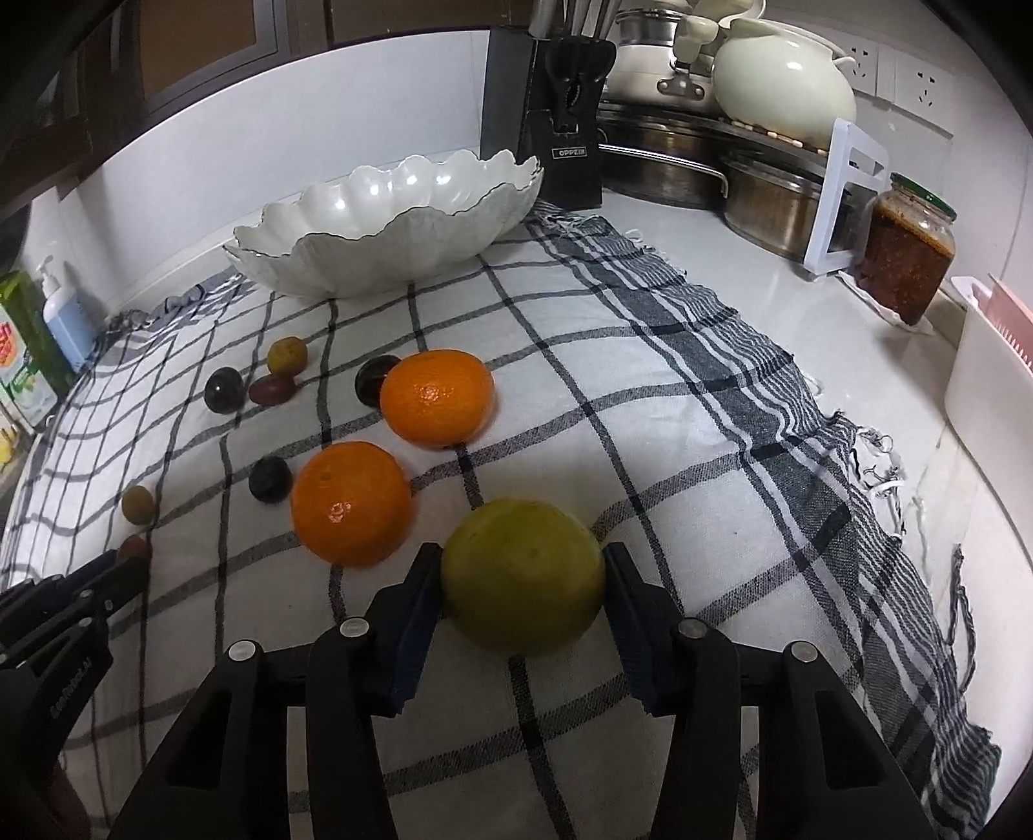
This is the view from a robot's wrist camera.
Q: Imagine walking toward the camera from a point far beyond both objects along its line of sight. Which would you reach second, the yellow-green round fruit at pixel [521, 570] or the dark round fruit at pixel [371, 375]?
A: The yellow-green round fruit
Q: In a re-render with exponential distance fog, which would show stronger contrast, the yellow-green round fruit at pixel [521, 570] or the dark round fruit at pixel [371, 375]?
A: The yellow-green round fruit
